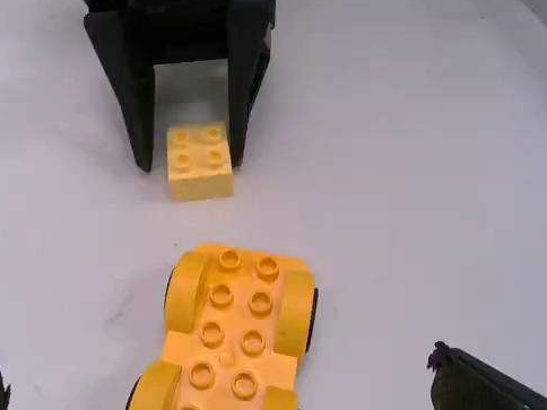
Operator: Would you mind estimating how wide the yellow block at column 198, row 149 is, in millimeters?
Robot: 31
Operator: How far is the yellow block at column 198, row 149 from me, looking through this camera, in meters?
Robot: 0.228
